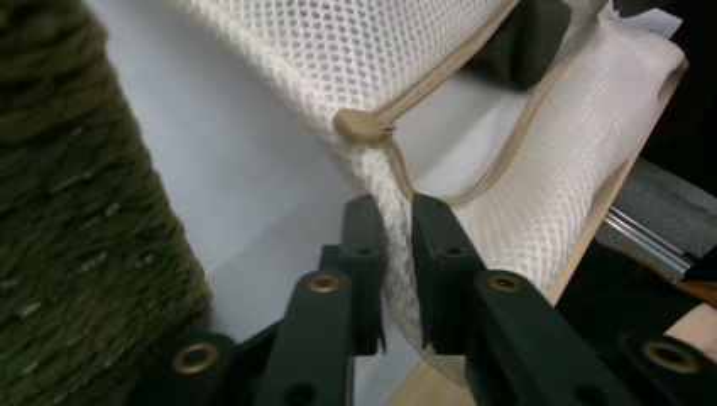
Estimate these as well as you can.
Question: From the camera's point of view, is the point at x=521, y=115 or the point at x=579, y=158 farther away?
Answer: point at x=521, y=115

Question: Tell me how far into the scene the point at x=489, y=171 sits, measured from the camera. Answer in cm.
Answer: 19.7

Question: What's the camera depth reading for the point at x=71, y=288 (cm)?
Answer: 7.1

